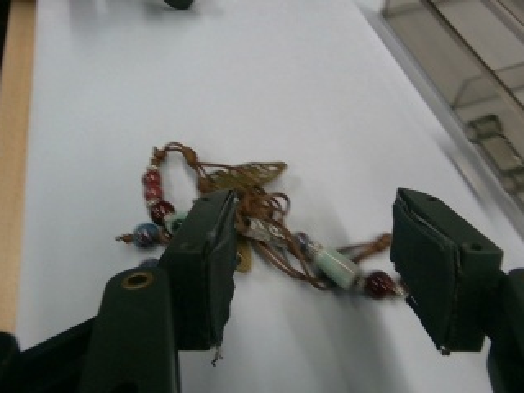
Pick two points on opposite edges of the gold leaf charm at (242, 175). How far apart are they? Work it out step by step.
Actual span ~ 3.0 cm
Opposite edges: (210, 180), (281, 170)
Span in the image = sqrt((281 - 210)**2 + (180 - 170)**2) = 72 px
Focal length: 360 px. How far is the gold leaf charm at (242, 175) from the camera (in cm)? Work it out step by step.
Distance = focal length * actual span / span in the image = 360 * 3.0 / 72 = 15.0 cm
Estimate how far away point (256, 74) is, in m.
0.186
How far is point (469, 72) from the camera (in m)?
0.180
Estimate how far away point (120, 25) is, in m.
0.208
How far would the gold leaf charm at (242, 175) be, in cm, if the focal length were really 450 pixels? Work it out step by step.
Distance = focal length * actual span / span in the image = 450 * 3.0 / 72 = 18.8 cm
